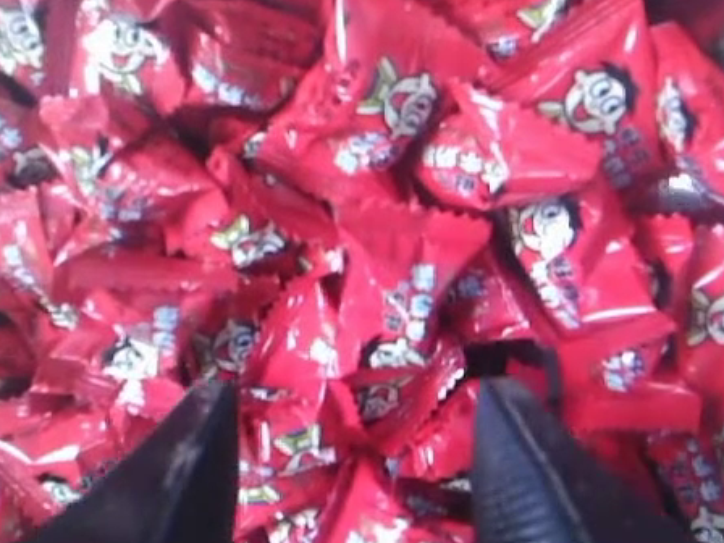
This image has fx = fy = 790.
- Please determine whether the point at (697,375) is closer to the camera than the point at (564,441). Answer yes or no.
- no
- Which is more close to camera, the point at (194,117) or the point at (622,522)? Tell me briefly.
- The point at (622,522), by the look of it.
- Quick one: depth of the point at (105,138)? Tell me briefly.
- 0.150 m, roughly.
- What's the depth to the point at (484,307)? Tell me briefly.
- About 0.153 m from the camera.
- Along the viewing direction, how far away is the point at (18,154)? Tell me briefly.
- Looks like 0.169 m.
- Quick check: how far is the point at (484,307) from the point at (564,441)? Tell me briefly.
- approx 0.058 m
